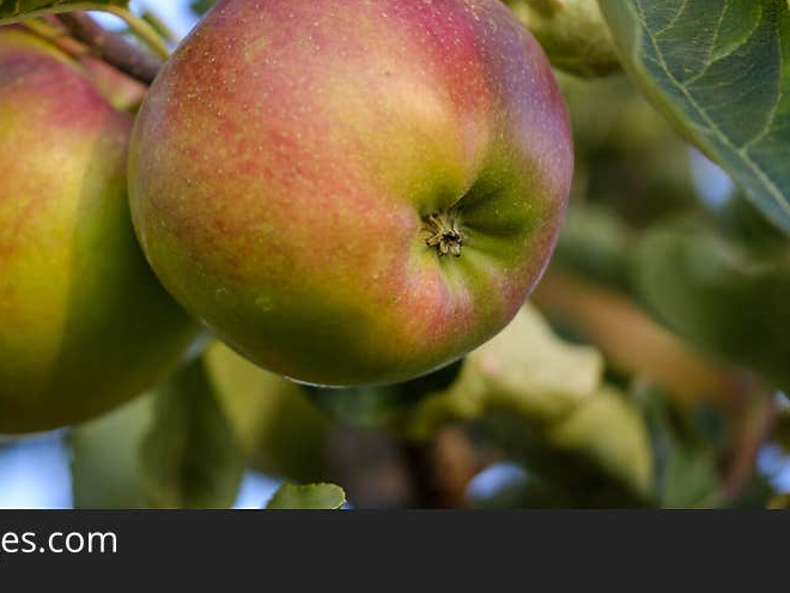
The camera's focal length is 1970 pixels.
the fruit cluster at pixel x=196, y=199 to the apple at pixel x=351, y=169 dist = 28 mm
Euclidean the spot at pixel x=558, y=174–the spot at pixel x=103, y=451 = 201 mm
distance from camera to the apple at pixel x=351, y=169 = 329 mm
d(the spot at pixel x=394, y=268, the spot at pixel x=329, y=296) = 13 mm
